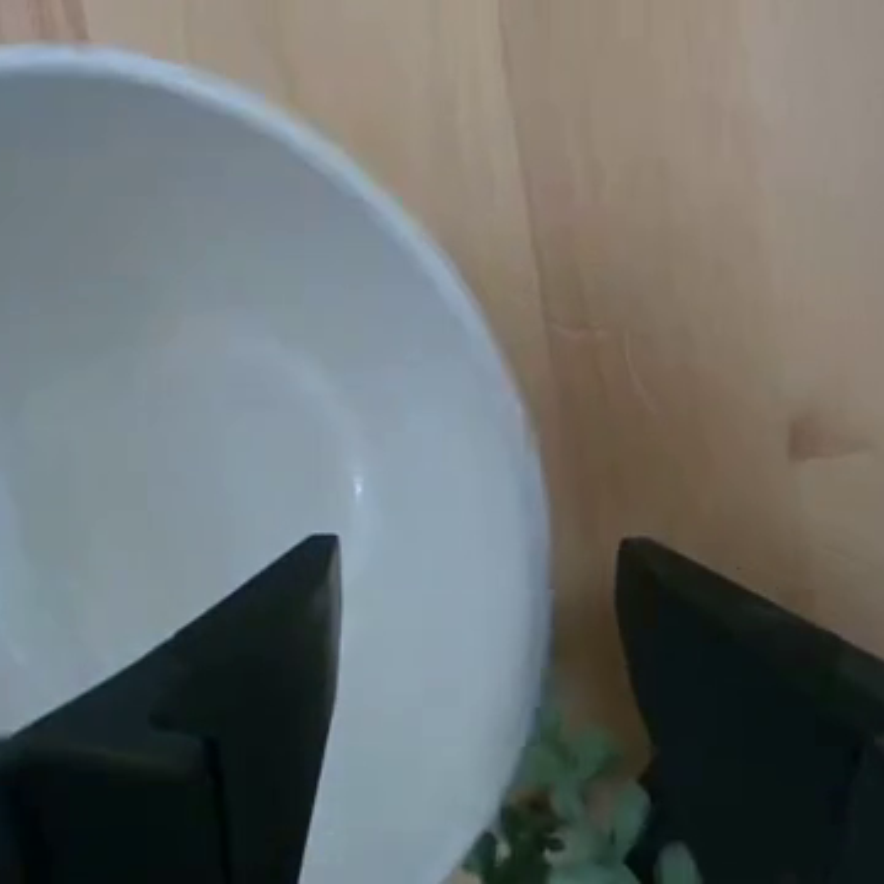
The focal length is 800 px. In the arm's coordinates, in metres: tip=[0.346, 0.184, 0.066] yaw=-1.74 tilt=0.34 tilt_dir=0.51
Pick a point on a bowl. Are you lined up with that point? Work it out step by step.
Bowl: at (74, 352)
Spot straight below the gripper: (523, 514)
Gap right in the image ≈ -0.101 m
Gap up in the image ≈ 0.029 m
Image right, in the arm's axes = (cos(yaw), sin(yaw)) = (cos(-1.74), sin(-1.74)) = (-0.168, -0.986)
Image up, in the arm's axes = (-sin(yaw), cos(yaw)) = (0.986, -0.168)
Move = gap right * image right + gap up * image up = -0.101 * (-0.168, -0.986) + 0.029 * (0.986, -0.168) = (0.046, 0.095) m
Target = tip + move = (0.346, 0.184) + (0.046, 0.095) = (0.392, 0.279) m
Length of the move = sqrt(0.046^2 + 0.095^2) = 0.106 m
Lined up (within 0.02 m)? 0.106 >= 0.02, so no
